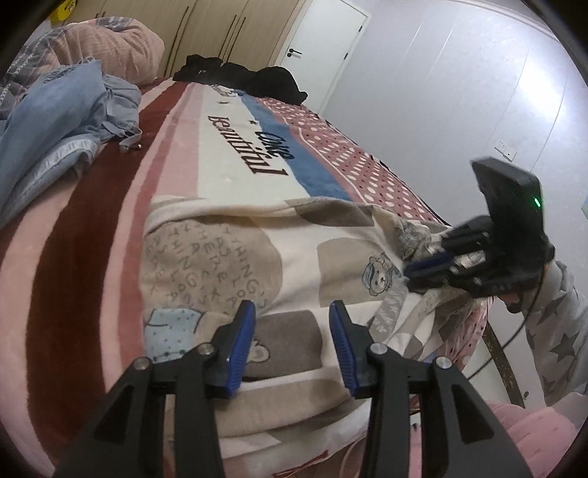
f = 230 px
Depth reading at the spot at (264, 134)?
Options: 43.4 centimetres | 61.5 centimetres
=> 43.4 centimetres
Can you measure the spot at (125, 295) to the spot at (183, 337)?
Options: 13.3 centimetres | 4.1 centimetres | 9.0 centimetres | 6.1 centimetres
=> 6.1 centimetres
Looking at this photo, is the spot at (254, 216) farther from the camera than the spot at (210, 173)?
Options: No | Yes
=> No
Is the gap between the camera and the spot at (468, 297) smaller than 14 centimetres?
Options: Yes | No
=> No
What's the depth of the spot at (441, 136) in this frame?
Options: 136.6 centimetres | 88.6 centimetres
=> 136.6 centimetres
Quick one: depth of the spot at (125, 295)?
Options: 11.5 centimetres | 7.4 centimetres
=> 11.5 centimetres
Please tell me the depth of the spot at (183, 337) as seen from the camera.
Options: 9.6 centimetres | 4.7 centimetres | 19.6 centimetres | 40.3 centimetres
=> 9.6 centimetres
In the actual world, the spot at (264, 134) is how far from the spot at (210, 173)?
Options: 12.5 centimetres | 23.8 centimetres
=> 23.8 centimetres
